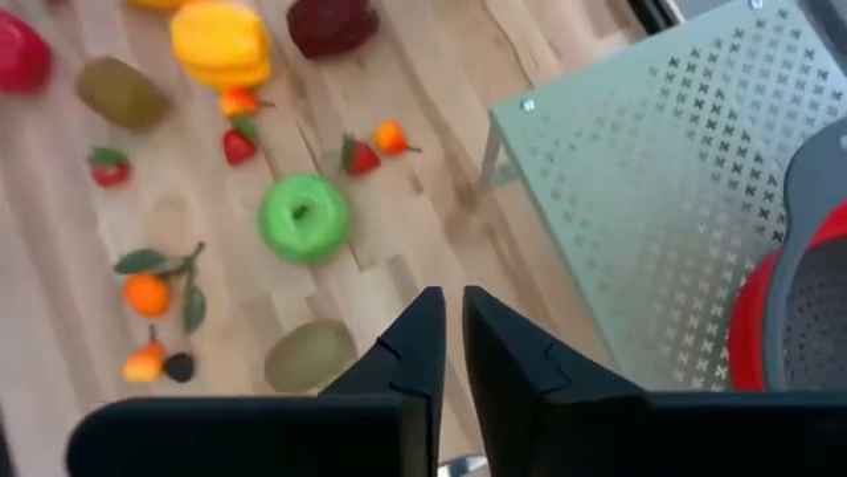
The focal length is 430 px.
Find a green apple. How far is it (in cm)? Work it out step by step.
Location: (305, 211)
Edges: (258, 218), (348, 218)
Size in pixels = 348 − 258 = 90 px
True size ≈ 7.4 cm
Depth = focal length × true size / size in pixels = 430 × 7.4 / 90 = 35.4 cm
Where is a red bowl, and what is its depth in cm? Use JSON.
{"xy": [748, 310], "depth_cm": 22.4}
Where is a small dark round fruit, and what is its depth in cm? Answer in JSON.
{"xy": [180, 362], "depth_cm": 38.5}
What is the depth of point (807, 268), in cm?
25.1
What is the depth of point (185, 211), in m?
0.424
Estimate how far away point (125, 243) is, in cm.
42.1
